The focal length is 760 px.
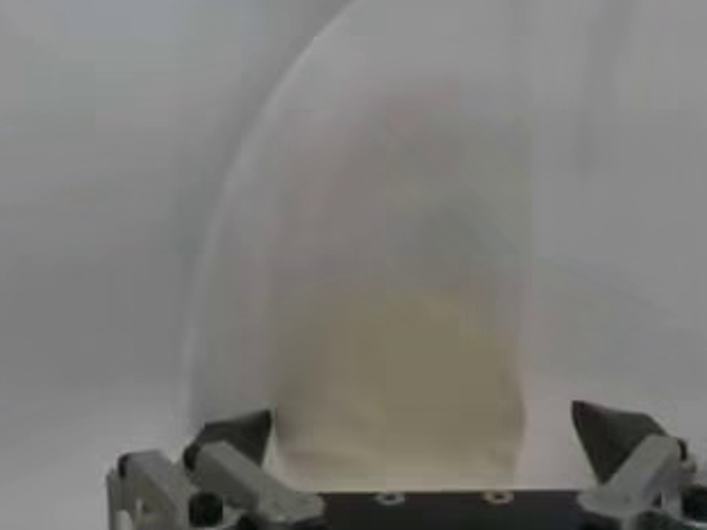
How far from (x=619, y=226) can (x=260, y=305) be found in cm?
12.2

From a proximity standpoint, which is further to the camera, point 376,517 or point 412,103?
point 412,103

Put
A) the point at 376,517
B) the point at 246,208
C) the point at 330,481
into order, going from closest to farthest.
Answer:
the point at 376,517 → the point at 246,208 → the point at 330,481

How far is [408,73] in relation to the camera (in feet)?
0.77

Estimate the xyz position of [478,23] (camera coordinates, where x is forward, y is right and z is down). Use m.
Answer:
(0.236, 0.040, -0.077)

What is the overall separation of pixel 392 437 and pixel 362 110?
0.11 meters

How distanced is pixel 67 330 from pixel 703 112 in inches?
8.69

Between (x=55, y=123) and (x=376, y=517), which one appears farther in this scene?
(x=55, y=123)

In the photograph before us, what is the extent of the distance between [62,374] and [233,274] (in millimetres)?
63

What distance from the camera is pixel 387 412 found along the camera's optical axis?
247mm

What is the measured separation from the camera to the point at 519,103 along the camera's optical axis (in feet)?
0.80

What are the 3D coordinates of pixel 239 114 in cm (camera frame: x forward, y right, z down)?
(24.1, -3.6, -4.8)

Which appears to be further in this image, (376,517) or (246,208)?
(246,208)

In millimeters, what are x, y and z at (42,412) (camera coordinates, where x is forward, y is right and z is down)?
(239, -96, 46)

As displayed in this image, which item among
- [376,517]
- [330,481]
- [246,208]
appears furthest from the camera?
[330,481]

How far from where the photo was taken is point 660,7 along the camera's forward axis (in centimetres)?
24.2

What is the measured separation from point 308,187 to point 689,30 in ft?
0.46

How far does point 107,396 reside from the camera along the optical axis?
241mm

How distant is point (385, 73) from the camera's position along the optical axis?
23.4 cm

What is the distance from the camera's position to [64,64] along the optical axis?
236mm

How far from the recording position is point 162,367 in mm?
242

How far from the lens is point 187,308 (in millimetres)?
241

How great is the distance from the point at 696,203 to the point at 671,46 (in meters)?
0.05
